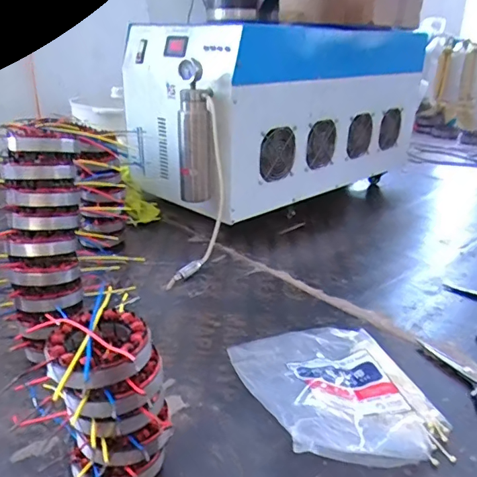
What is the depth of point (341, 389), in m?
0.546
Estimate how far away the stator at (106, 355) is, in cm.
41.8
